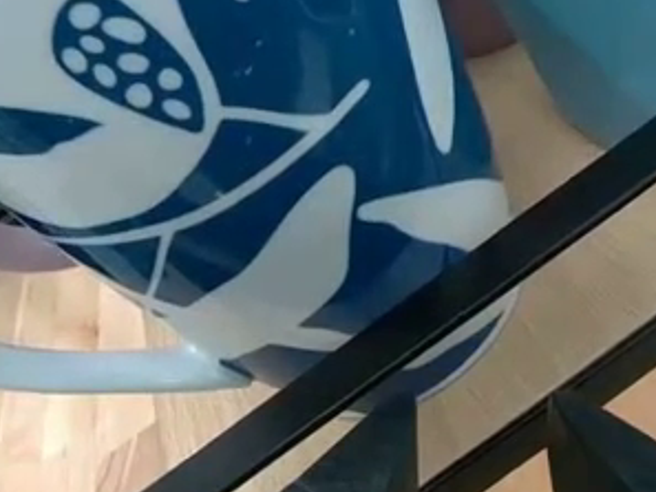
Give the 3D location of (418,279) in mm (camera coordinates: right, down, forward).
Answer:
(16, 6, 120)

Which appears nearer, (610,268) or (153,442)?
(610,268)

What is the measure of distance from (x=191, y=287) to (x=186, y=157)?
24mm

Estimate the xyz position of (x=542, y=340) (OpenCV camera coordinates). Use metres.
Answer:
(0.041, 0.018, 0.132)

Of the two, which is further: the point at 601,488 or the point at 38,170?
the point at 38,170

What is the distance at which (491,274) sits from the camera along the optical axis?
116 mm

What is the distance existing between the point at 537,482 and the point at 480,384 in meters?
0.17

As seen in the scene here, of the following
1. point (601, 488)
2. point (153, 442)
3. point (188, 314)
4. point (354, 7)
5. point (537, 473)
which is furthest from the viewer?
point (153, 442)

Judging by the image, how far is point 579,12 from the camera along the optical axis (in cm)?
13.7

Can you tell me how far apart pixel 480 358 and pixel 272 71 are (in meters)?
0.07

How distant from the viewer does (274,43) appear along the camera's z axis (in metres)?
0.09

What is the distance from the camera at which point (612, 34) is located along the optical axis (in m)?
0.14

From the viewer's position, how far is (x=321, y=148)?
10.3cm

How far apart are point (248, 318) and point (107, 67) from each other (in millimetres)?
45

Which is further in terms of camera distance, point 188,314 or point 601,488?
point 188,314

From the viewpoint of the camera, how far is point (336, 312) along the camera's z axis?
0.390 ft

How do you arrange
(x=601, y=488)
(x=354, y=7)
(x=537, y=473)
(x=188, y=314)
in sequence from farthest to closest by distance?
(x=537, y=473) > (x=188, y=314) > (x=354, y=7) > (x=601, y=488)

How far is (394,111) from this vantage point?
10.6 cm

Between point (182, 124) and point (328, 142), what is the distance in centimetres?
2.0

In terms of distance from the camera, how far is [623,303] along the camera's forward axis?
0.423 ft

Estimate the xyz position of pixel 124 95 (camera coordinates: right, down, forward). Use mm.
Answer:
(-24, -18, 91)

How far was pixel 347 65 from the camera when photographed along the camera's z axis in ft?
0.33

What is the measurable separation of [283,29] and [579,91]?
0.294 feet
